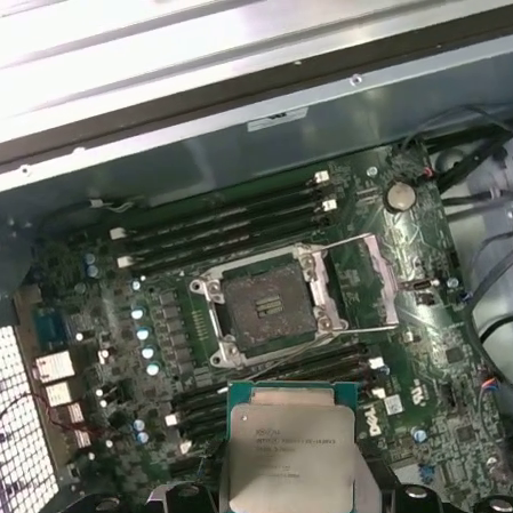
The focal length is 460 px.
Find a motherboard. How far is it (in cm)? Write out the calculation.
Pixel: (311, 273)
Endpoints: (59, 415), (460, 319)
Size in the image = sqrt((460 - 59)^2 + (415 - 319)^2) = 412 px
Actual size: about 29.4 cm
Distance = focal length * actual size / size in the image = 460 * 29.4 / 412 = 32.8 cm
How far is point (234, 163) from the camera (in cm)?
27.9
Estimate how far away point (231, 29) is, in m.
0.347
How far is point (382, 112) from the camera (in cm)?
25.1
